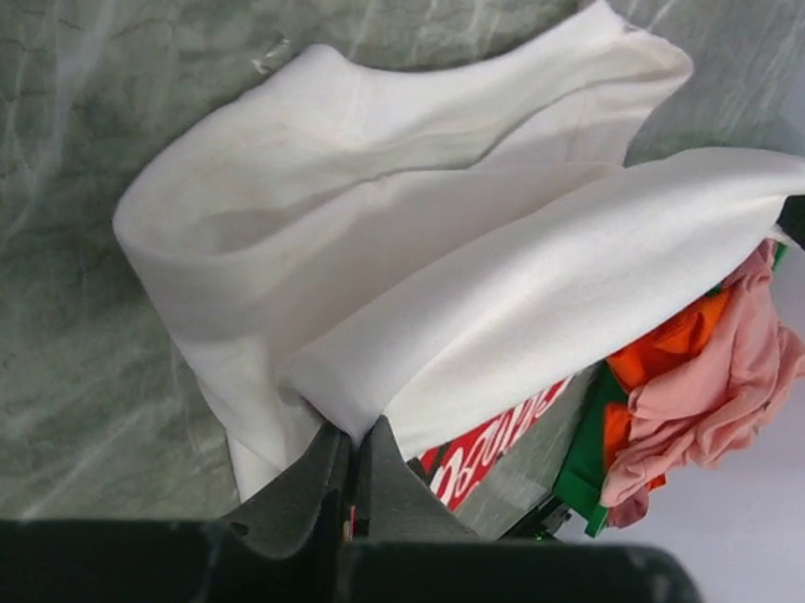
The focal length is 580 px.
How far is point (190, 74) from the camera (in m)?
0.144
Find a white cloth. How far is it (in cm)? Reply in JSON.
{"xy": [402, 250], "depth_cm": 21.1}
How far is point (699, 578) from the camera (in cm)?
80.5
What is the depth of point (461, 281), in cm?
17.1
